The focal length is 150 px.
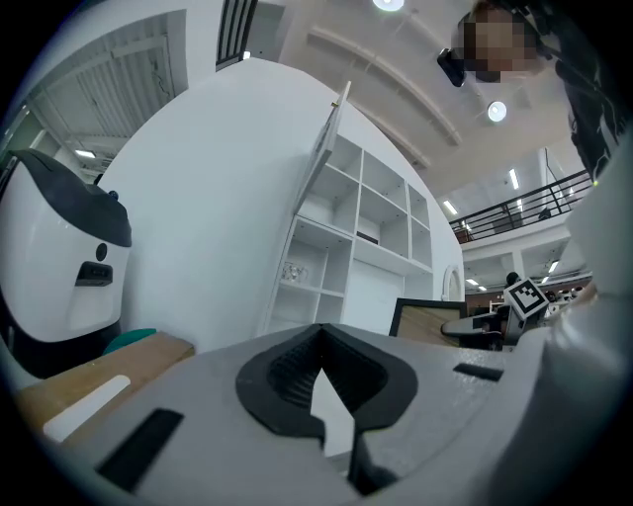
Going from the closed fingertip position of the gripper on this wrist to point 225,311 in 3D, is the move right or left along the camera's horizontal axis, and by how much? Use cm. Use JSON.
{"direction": "left", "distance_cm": 42.8}

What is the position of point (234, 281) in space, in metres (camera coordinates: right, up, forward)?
(-0.385, -0.135, 0.639)

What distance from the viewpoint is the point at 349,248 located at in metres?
0.642

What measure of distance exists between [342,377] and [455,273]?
7.372 ft

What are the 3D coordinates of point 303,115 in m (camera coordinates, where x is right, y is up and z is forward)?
(-0.128, 1.231, 1.056)

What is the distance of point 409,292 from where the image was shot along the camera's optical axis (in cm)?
100.0

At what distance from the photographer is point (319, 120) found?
1.122m

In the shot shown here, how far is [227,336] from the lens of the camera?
56.9cm

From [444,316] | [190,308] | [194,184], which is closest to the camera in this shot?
[444,316]

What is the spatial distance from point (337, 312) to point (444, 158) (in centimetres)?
698.4

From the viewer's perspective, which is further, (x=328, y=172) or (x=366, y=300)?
(x=366, y=300)

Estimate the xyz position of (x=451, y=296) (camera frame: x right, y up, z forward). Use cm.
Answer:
(159.0, -53.3, 138.5)

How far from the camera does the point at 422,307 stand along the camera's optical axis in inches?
10.54

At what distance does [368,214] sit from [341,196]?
0.252m

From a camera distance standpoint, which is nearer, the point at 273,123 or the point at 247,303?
the point at 247,303

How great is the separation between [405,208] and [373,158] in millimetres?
396

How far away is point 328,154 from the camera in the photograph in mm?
287

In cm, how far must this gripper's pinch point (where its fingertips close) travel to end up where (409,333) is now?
25.2

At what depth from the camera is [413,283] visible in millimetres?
992

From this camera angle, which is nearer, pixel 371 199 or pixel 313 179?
pixel 313 179

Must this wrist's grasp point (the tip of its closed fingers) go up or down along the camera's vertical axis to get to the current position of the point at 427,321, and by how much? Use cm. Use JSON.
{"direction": "down", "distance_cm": 8.5}

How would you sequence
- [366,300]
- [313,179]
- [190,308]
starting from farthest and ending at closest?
1. [366,300]
2. [190,308]
3. [313,179]

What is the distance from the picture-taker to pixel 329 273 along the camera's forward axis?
74.7cm

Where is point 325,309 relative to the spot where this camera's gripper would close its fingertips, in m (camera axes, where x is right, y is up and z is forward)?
(0.031, -0.215, 0.558)

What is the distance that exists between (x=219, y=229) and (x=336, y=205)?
0.690 metres

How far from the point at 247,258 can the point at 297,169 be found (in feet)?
2.129

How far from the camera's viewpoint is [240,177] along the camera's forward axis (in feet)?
2.449
